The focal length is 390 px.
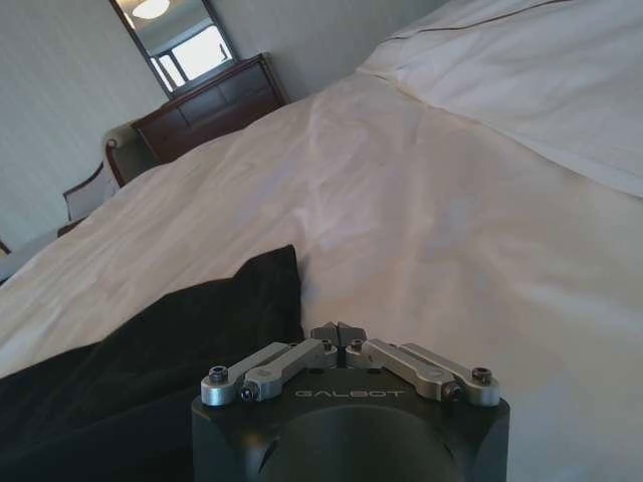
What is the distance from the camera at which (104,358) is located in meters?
0.378

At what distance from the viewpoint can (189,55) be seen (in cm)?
318.4

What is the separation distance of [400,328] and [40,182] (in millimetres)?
4281

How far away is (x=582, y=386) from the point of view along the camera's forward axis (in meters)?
0.180

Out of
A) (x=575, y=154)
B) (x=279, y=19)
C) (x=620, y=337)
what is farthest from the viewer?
(x=279, y=19)

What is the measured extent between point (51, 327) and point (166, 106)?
277.9 cm

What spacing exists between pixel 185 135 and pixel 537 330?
10.410 ft

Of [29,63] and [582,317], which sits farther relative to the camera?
[29,63]

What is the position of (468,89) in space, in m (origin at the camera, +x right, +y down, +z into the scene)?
(0.195, -0.198, 0.500)

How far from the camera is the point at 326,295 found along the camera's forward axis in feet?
1.109

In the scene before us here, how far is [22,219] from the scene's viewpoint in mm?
3760

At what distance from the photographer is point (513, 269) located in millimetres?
258

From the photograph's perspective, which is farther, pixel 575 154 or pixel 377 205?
pixel 377 205

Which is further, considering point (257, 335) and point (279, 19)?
point (279, 19)

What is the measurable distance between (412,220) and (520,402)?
0.199m

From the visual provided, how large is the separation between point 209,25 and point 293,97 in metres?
0.853

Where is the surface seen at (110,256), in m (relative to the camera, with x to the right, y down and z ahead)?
(-0.374, 0.022, 0.711)

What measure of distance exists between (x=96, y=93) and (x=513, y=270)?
3.843 metres

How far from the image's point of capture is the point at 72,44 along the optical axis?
312.0 centimetres

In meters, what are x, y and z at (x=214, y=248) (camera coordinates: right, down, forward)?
(-0.140, 0.005, 0.544)

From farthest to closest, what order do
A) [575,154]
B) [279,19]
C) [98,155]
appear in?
[98,155] → [279,19] → [575,154]

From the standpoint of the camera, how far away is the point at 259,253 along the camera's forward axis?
0.465 m

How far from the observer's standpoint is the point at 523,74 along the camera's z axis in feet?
1.278
